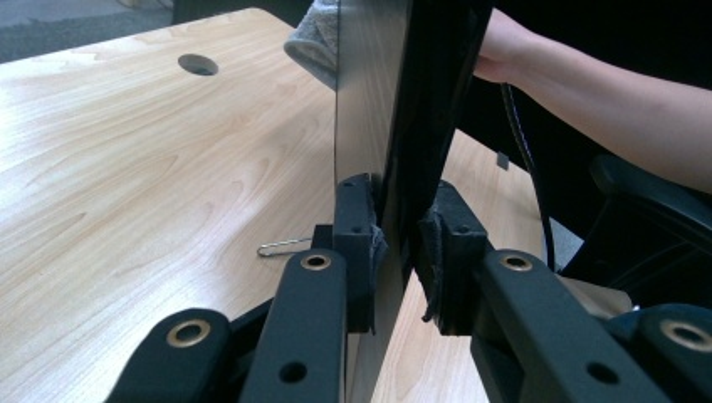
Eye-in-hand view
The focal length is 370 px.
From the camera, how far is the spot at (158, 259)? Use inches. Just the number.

11.0

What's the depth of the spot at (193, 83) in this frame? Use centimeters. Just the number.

44.1

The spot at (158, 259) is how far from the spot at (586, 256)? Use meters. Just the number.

0.594

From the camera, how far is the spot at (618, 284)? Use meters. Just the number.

0.566

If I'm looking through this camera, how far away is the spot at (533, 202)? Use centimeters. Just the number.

57.1

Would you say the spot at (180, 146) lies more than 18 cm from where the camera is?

Yep

